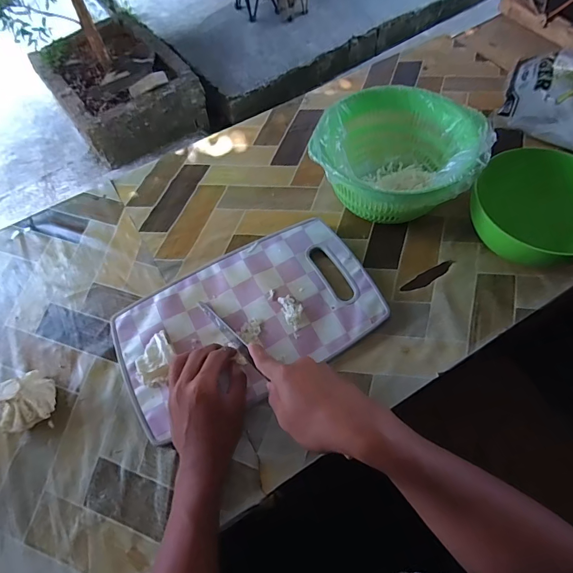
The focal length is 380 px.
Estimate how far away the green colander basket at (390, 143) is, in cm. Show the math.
Edges: (307, 151), (492, 151)
Physical size ≈ 28.3 cm
Size in the image = 492 - 307 = 185 px
Distance from the camera = focal length × physical size / size in the image = 380 × 28.3 / 185 = 58.1 cm
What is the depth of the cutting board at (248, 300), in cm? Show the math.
Edges: (127, 387), (363, 265)
Physical size ≈ 37.2 cm
Size in the image = √((363 - 127)² + (387 - 265)²) = 266 px
Distance from the camera = focal length × physical size / size in the image = 380 × 37.2 / 266 = 53.1 cm
